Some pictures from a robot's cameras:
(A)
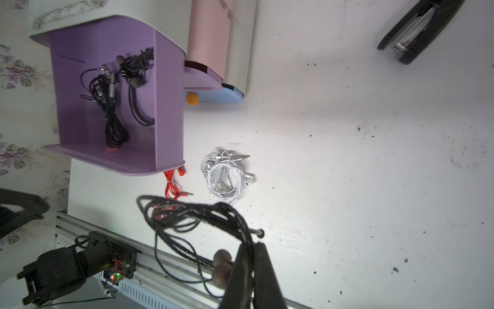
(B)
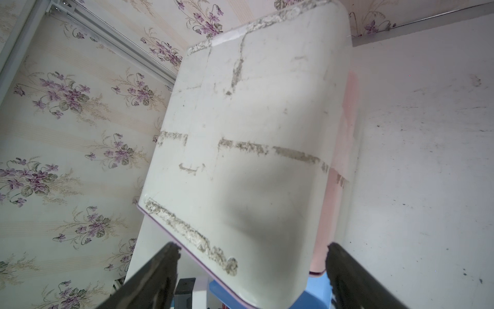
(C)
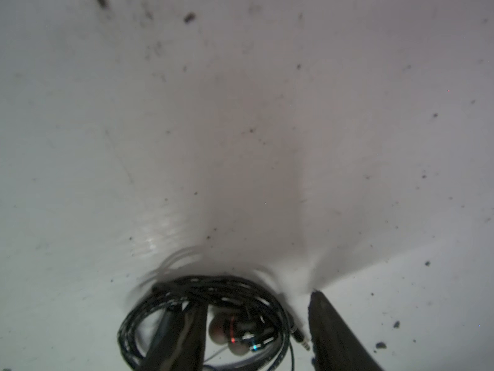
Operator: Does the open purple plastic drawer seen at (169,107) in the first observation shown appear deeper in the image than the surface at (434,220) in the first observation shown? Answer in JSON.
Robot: {"estimate": false}
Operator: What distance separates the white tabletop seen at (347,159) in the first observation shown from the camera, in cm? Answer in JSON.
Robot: {"estimate_cm": 26.9}
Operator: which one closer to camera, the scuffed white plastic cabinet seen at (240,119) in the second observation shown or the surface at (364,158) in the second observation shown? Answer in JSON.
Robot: {"estimate": "scuffed white plastic cabinet seen at (240,119) in the second observation shown"}
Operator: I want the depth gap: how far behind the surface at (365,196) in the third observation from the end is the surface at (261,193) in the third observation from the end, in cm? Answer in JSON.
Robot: {"estimate_cm": 6.1}
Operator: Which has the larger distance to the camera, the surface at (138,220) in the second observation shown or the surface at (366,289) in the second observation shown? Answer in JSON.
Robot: {"estimate": "surface at (138,220) in the second observation shown"}
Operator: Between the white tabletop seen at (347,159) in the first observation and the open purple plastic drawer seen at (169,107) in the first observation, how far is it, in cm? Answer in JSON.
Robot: {"estimate_cm": 25.8}
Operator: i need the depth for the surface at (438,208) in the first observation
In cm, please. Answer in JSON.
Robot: {"estimate_cm": 22.8}
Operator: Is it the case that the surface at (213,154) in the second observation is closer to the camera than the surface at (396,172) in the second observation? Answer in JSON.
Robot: {"estimate": true}
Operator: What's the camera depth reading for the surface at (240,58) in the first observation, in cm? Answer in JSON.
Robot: {"estimate_cm": 28.8}
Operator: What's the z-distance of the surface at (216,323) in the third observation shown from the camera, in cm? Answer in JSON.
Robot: {"estimate_cm": 9.5}
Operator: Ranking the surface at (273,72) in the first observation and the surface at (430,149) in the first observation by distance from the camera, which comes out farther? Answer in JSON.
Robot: {"estimate": "surface at (273,72) in the first observation"}
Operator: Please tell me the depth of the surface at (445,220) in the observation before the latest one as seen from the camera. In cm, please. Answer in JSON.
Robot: {"estimate_cm": 21.3}
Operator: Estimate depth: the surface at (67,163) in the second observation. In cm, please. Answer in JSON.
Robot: {"estimate_cm": 50.3}
